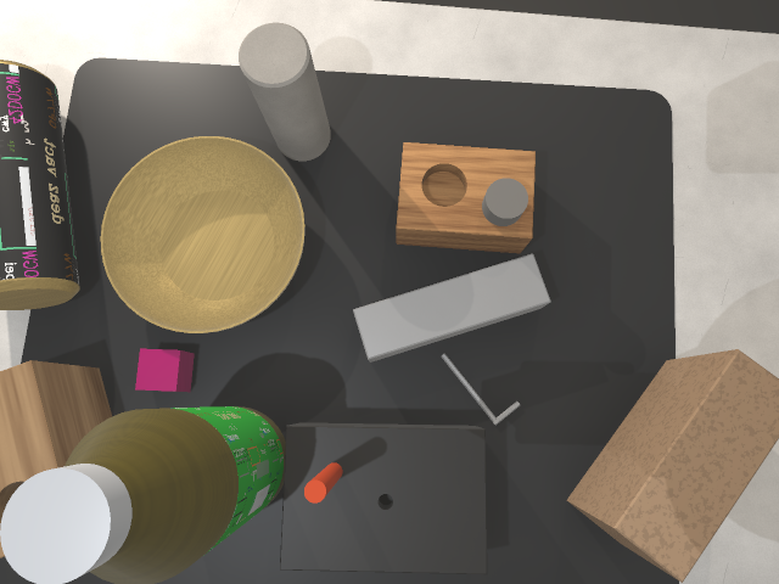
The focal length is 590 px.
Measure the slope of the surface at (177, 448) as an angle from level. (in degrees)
63°
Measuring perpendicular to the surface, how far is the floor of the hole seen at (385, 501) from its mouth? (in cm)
1.3cm
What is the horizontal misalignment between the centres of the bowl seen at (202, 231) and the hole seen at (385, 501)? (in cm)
17.3cm
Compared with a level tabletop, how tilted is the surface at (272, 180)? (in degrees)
51°
